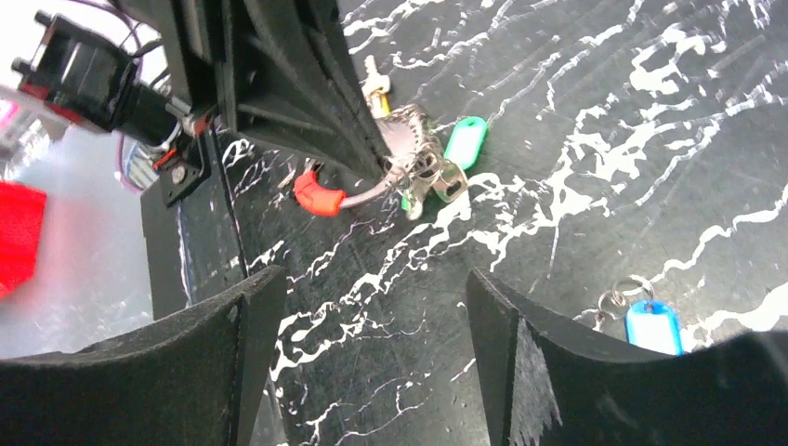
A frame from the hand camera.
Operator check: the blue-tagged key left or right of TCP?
Right

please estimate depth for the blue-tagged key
~190 mm

